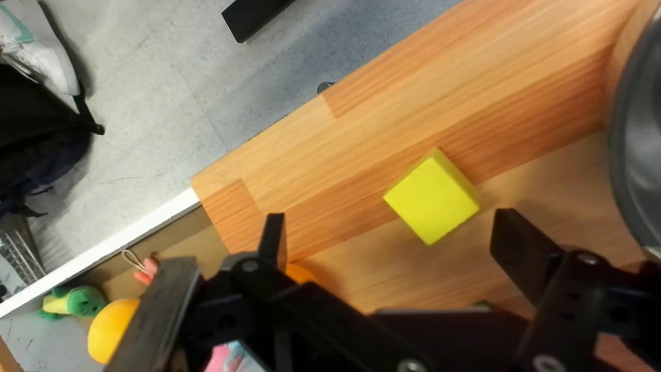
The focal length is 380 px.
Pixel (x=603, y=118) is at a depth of 0.150 meters.
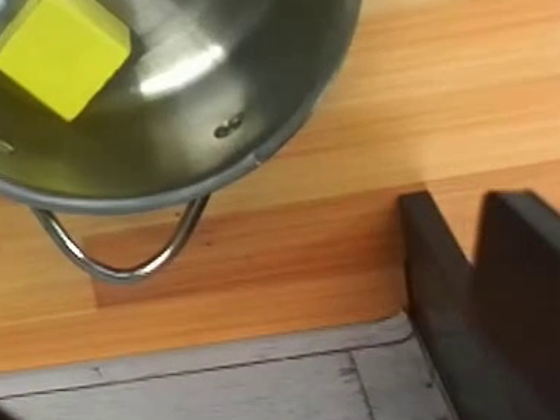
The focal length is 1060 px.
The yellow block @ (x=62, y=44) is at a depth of 0.287 meters.
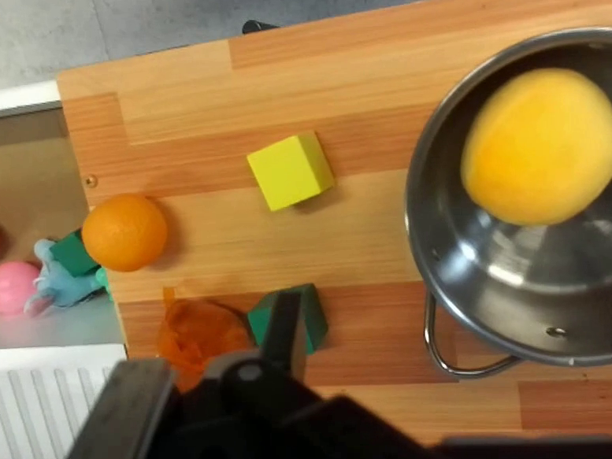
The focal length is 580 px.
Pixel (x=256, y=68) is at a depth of 0.294 meters.
